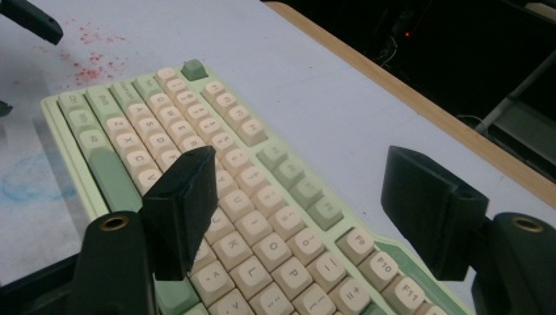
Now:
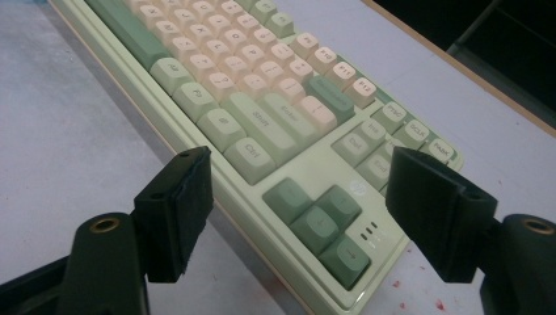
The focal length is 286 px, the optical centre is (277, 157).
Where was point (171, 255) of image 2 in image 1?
on the gripper
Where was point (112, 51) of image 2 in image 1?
hidden
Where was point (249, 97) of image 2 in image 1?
out of view
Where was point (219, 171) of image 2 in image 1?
out of view
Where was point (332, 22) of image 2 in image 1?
[381, 150]
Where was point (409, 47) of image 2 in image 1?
[473, 171]
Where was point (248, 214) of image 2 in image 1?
out of view
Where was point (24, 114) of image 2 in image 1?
out of view
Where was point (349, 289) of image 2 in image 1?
out of view
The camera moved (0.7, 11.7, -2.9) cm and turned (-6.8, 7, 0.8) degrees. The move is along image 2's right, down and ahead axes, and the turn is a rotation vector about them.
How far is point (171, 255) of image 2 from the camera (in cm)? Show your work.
Match in image 1: it moves with the camera, so can't triangulate
Estimated depth ≈ 6.8 cm
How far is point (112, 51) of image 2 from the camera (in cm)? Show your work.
Match in image 1: hidden, so can't triangulate
Estimated depth ≈ 17.0 cm
